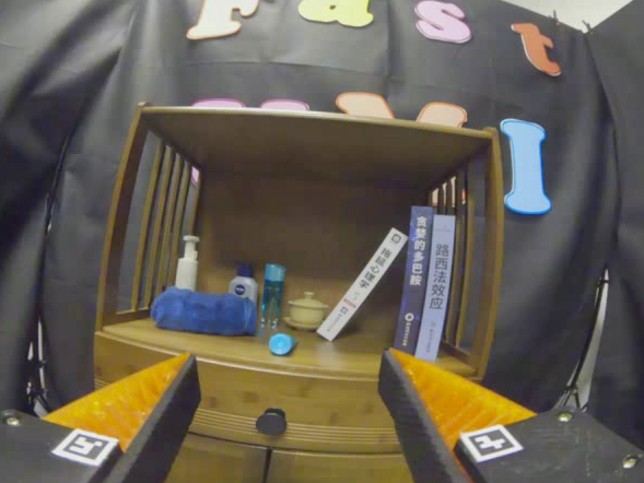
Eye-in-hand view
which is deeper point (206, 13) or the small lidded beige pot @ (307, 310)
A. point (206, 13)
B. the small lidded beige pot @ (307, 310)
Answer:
A
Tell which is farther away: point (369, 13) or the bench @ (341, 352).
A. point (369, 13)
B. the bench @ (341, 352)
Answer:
A
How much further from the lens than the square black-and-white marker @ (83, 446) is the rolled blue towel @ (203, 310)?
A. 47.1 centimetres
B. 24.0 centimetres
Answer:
A
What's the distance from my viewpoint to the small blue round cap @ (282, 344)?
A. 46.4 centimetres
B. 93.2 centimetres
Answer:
A
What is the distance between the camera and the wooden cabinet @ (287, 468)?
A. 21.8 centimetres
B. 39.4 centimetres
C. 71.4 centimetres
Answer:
B
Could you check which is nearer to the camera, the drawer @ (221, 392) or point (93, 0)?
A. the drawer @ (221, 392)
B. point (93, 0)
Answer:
A
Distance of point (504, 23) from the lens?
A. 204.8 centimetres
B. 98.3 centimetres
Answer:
B
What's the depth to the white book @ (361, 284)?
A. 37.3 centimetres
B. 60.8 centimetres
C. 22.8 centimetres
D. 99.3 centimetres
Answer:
B
